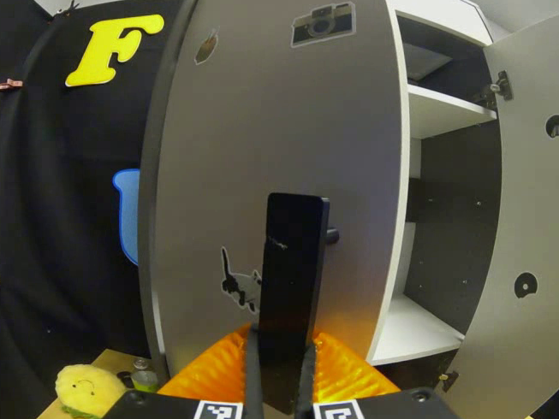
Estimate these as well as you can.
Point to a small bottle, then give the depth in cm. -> (144, 376), 25.3 cm
